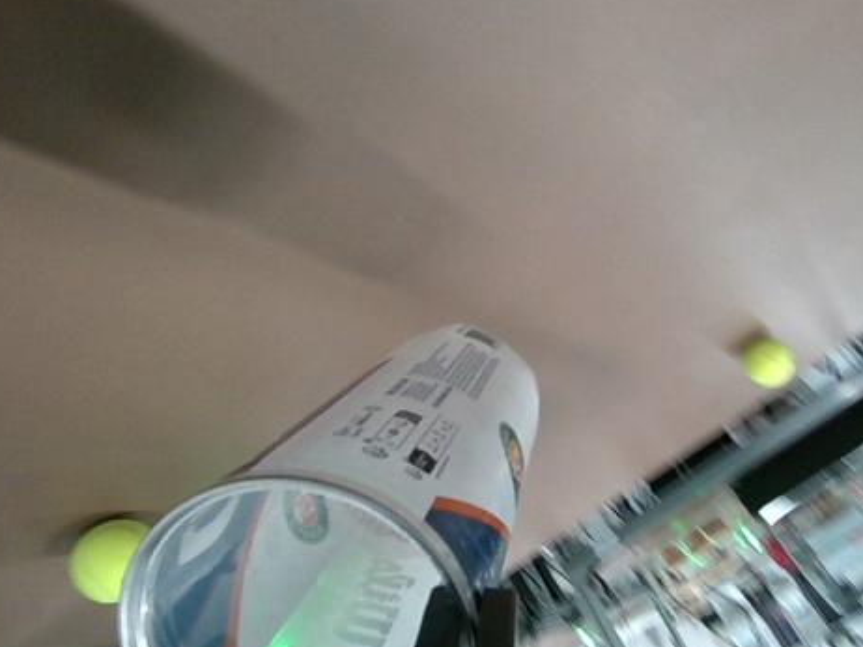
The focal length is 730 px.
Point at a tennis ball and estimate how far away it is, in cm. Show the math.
Position in the image: (103, 554)
Edge pixels: (85, 595), (119, 518)
Size in the image = √((119 - 85)² + (595 - 518)²) = 84 px
Real size ≈ 6.7 cm
Depth = focal length × real size / size in the image = 730 × 6.7 / 84 = 58.2 cm
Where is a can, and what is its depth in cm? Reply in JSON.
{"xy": [294, 573], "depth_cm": 20.2}
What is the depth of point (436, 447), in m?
0.173
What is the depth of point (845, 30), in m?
0.516
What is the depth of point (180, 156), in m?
0.345
